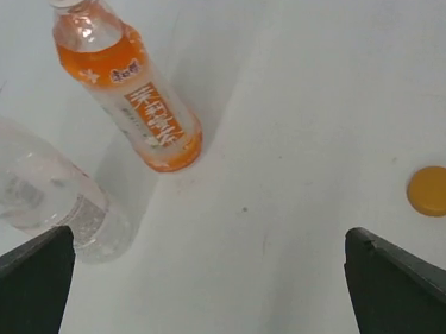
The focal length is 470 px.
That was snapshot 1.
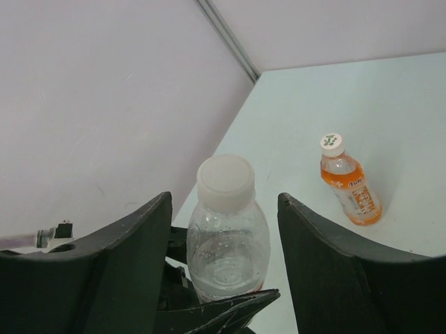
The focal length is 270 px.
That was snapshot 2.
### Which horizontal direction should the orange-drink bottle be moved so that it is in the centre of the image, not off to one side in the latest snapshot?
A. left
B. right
A.

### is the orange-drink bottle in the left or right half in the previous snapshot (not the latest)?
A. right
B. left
B.

